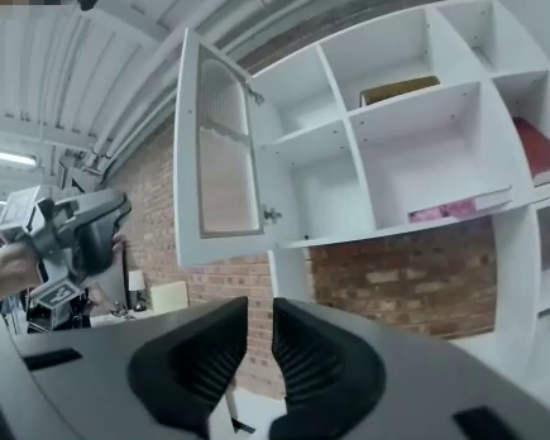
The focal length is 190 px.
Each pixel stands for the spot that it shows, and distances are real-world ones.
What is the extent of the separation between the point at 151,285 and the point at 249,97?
1738mm

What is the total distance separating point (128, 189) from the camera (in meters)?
1.89

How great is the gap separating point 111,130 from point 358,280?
7.872 ft

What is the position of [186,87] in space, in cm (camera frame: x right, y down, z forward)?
(-20.3, -30.5, 35.9)

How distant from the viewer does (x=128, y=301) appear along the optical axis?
173.2cm

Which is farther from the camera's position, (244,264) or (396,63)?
(244,264)

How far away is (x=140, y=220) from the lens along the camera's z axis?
1.65 metres

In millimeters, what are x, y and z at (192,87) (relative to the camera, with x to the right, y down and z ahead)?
(-195, -317, 377)

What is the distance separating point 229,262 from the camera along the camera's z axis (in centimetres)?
105.8

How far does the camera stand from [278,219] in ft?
2.01

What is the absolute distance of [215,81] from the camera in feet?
1.47

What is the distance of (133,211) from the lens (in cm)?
177.1

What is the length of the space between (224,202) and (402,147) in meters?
0.63

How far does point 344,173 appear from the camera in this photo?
0.68 metres

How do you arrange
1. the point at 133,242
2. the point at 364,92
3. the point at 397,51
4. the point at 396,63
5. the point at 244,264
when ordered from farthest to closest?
the point at 133,242, the point at 244,264, the point at 396,63, the point at 397,51, the point at 364,92

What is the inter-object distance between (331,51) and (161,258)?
1729mm

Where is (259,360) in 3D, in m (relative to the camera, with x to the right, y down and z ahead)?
(-0.075, 0.787, 0.943)

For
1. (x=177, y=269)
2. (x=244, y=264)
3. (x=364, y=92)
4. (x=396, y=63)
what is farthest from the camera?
(x=177, y=269)

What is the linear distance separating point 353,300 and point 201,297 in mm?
927

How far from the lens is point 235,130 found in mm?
497

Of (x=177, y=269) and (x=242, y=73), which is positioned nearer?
(x=242, y=73)

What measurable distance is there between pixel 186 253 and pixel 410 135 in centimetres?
77.8

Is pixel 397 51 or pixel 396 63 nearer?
pixel 397 51
